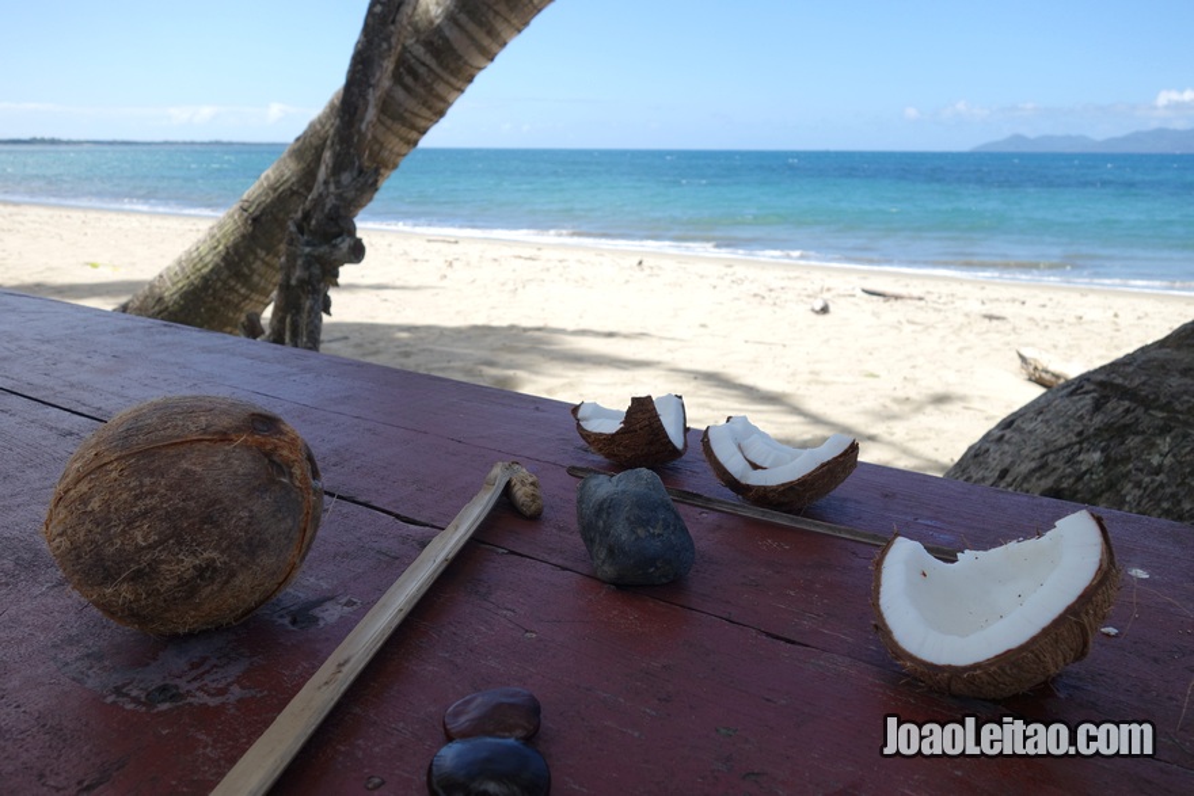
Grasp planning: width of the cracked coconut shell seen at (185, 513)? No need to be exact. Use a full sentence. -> Width-wise, the cracked coconut shell seen at (185, 513) comes in at 5 inches.
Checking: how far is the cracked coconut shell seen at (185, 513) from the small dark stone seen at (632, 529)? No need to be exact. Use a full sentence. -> Measured in 3D, the distance from the cracked coconut shell seen at (185, 513) to the small dark stone seen at (632, 529) is 8 inches.
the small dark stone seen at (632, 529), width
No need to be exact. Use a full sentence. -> A grasp on the small dark stone seen at (632, 529) requires a jaw opening of about 2 inches.
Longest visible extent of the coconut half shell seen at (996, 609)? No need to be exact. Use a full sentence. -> The longest side of the coconut half shell seen at (996, 609) is approximately 4 inches.
